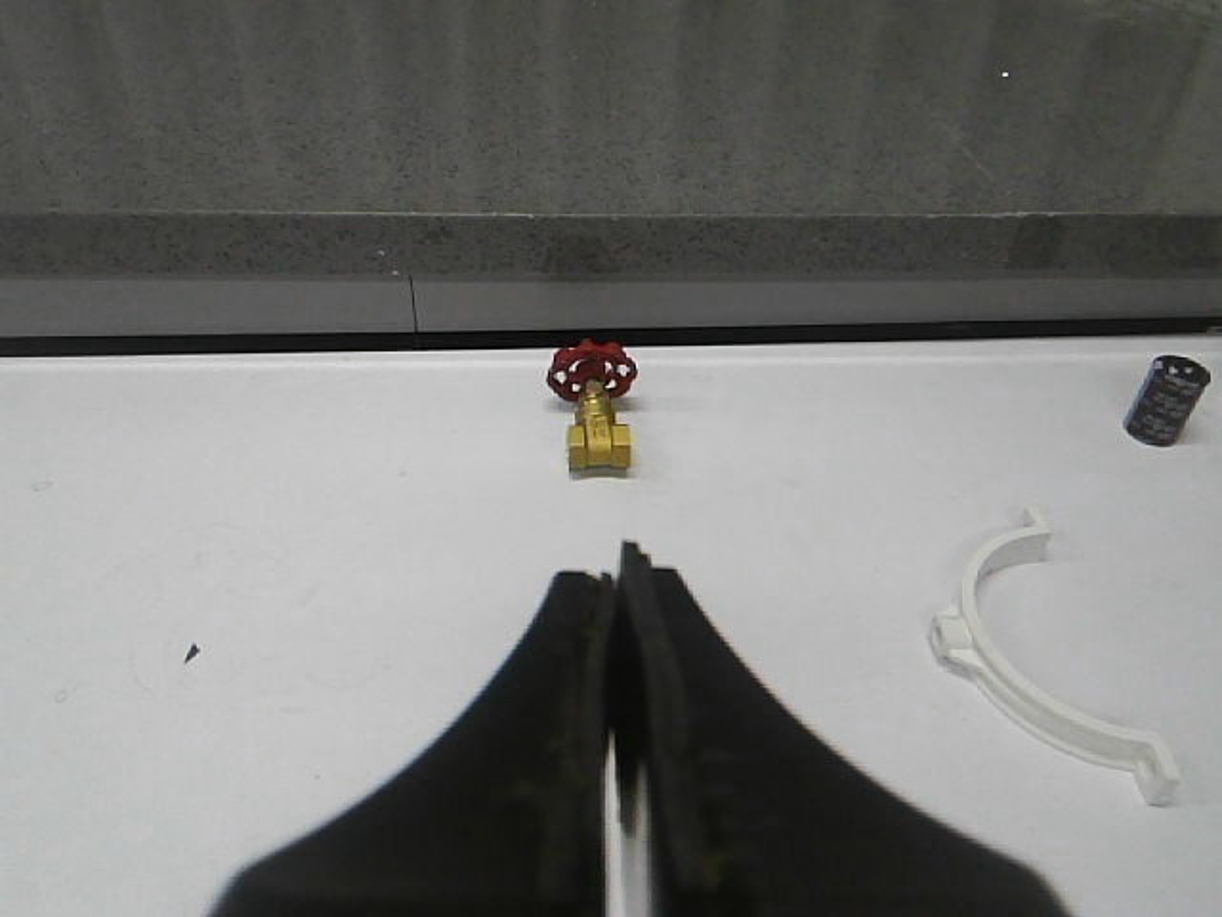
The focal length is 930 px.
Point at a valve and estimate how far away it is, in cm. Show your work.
Pixel: (592, 373)
Edge pixels: (591, 342), (591, 467)
Apparent span = 467 - 342 = 125 px
Actual span: about 7.1 cm
Distance from the camera = focal length * actual span / apparent span = 930 * 7.1 / 125 = 52.8 cm
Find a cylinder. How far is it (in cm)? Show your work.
Pixel: (1177, 381)
Edge pixels: (1142, 442), (1188, 358)
Apparent span = sqrt((1188 - 1142)^2 + (442 - 358)^2) = 96 px
Actual span: about 5.3 cm
Distance from the camera = focal length * actual span / apparent span = 930 * 5.3 / 96 = 51.3 cm
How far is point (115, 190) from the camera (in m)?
0.536
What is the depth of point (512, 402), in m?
0.558
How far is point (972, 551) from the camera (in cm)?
47.7
